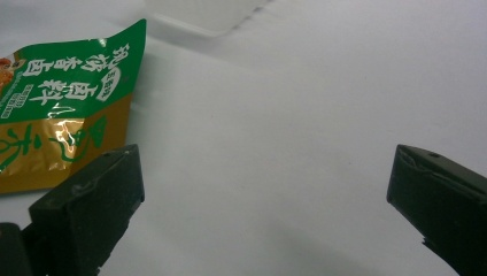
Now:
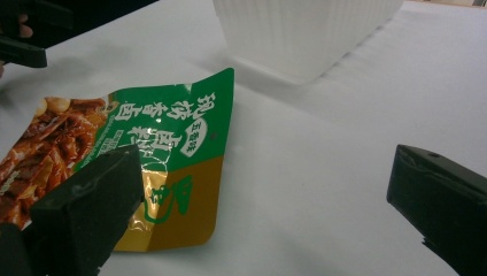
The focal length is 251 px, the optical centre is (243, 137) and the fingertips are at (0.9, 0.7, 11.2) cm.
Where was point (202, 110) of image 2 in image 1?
[117, 60]
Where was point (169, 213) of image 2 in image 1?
[85, 151]
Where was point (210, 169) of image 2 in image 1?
[121, 106]
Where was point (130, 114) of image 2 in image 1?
[40, 69]
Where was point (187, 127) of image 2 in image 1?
[102, 77]
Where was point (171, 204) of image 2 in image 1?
[87, 143]
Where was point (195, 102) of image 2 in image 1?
[111, 55]
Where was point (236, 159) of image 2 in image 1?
[153, 103]
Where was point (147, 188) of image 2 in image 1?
[63, 133]
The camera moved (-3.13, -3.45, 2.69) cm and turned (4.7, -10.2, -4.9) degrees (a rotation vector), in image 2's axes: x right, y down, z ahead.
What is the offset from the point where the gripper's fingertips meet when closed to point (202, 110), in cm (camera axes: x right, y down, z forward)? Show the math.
In image 1: (117, 60)
Lens distortion: small
With the camera's turn undone = (117, 60) rotated by (-4.7, 10.2, 4.9) degrees = (176, 79)
Shift in y = 79 − 110 = -31 px
Pixels from centre = 79 − 137 = -58 px
Depth = (focal length × move down − pixels from centre × move ahead) / shift = (251 × (-3.45) − (-58) × 2.69) / (-31) = (-865.95 − (-156.02)) / (-31) = -709.93 / (-31) = 22.9 cm
Right of the camera = (x − centre x) × depth / focal length = (202 − 243) × 22.9 / 251 = -3.7 cm
Down from the camera = (y − centre y) × depth / focal length = (110 − 137) × 22.9 / 251 = -2.5 cm
Offset = (right, down, depth) − fingertips = (-3.7, -2.5, 22.9) − (0.9, 0.7, 11.2) = (-4.6, -3.2, 11.7) cm
Between the fingers? no
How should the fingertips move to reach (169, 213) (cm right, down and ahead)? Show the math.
In image 1: (85, 151)
Lens distortion: small
With the camera's turn undone = (85, 151) rotated by (-4.7, 10.2, 4.9) degrees = (140, 159)
Shift in y = 159 − 213 = -54 px
Pixels from centre = 159 − 137 = 22 px
Depth = (focal length × move down − pixels from centre × move ahead) / shift = (251 × (-3.45) − 22 × 2.69) / (-54) = (-865.95 − 59.18) / (-54) = -925.13 / (-54) = 17.1 cm
Right of the camera = (x − centre x) × depth / focal length = (169 − 243) × 17.1 / 251 = -5.0 cm
Down from the camera = (y − centre y) × depth / focal length = (213 − 137) × 17.1 / 251 = 5.2 cm
Offset = (right, down, depth) − fingertips = (-5.0, 5.2, 17.1) − (0.9, 0.7, 11.2) = (-5.9, 4.5, 5.9) cm
Between the fingers? no
